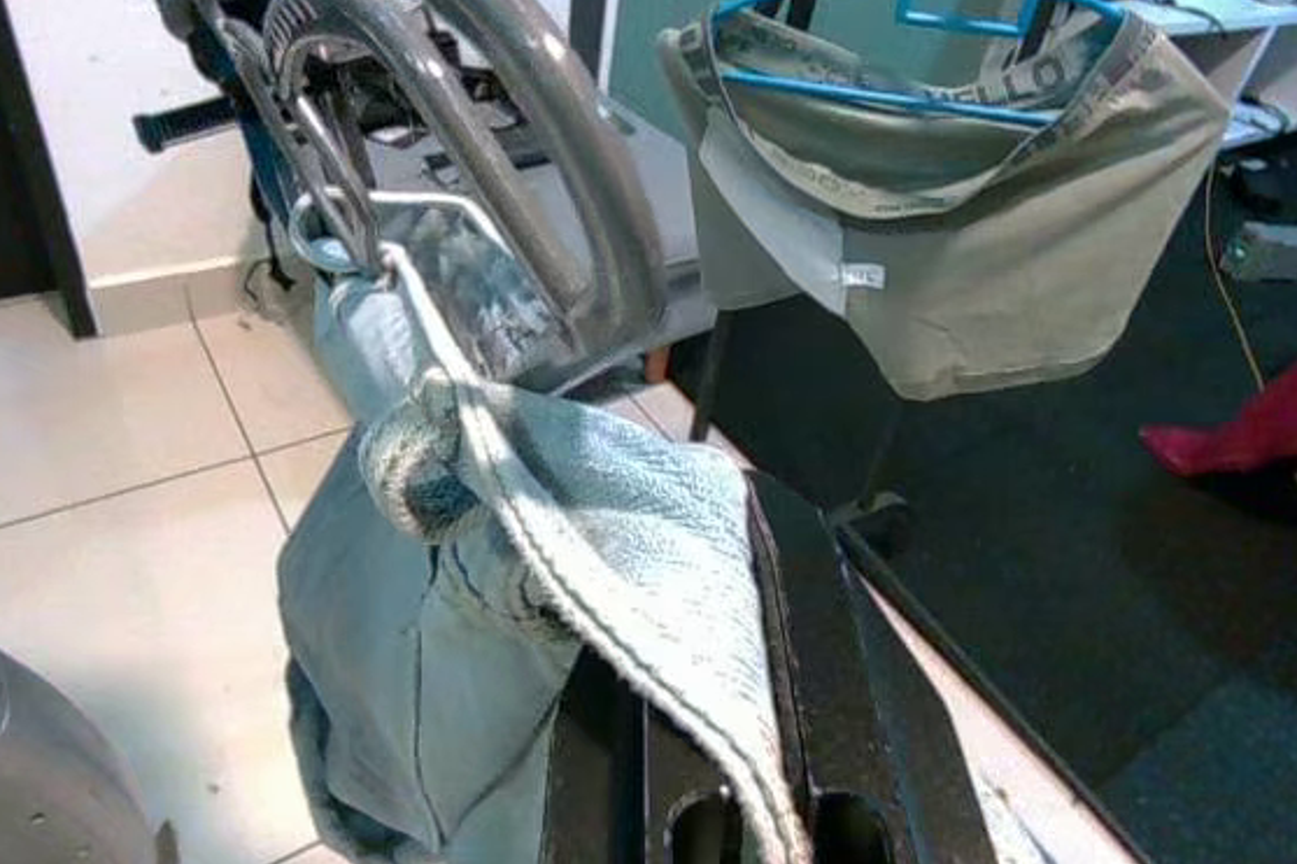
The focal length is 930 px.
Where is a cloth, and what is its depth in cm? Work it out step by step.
Location: (983, 250)
Edge pixels: (695, 204), (1182, 210)
Size in pixels = √((1182 - 695)² + (210 - 204)²) = 487 px
Physical size ≈ 31.4 cm
Distance = focal length × physical size / size in pixels = 930 × 31.4 / 487 = 60.0 cm
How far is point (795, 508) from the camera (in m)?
0.093
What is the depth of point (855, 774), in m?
0.066
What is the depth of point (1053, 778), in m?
0.966
